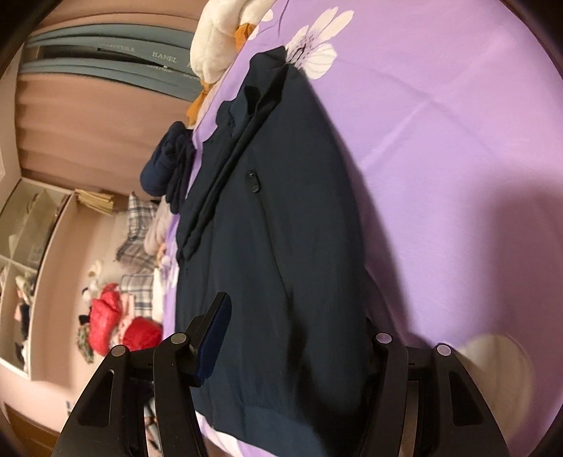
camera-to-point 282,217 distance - 15.9 centimeters
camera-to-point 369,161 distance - 11.3 centimeters
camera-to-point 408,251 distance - 8.7 centimeters
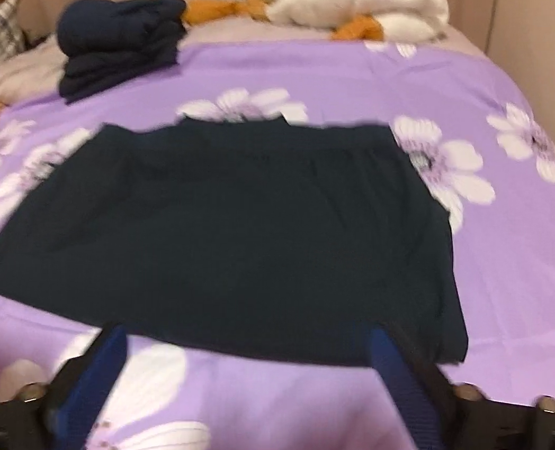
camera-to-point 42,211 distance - 35.0 centimeters
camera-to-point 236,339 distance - 24.8 centimeters
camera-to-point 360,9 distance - 62.4 centimeters
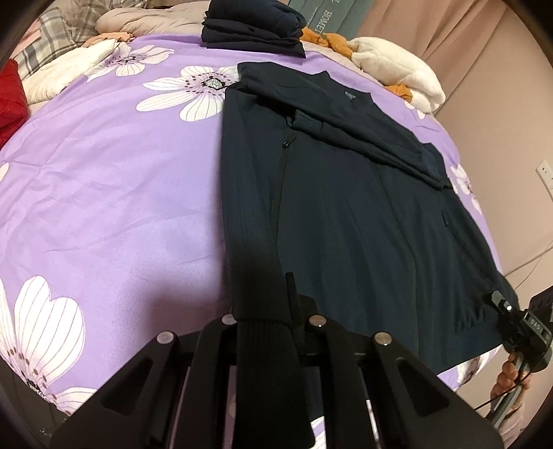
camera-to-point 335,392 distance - 4.4 centimeters
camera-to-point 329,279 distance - 17.1 centimeters
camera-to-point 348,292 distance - 17.1 centimeters
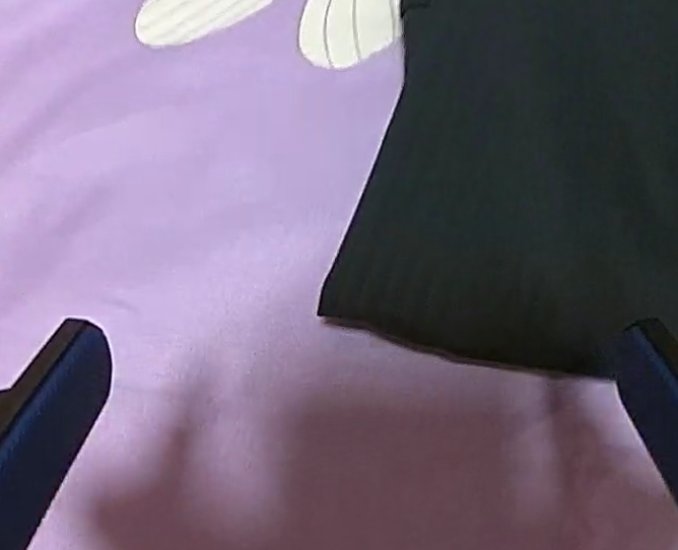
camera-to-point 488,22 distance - 19.3 centimeters
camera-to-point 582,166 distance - 18.0 centimeters
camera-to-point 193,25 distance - 23.8 centimeters
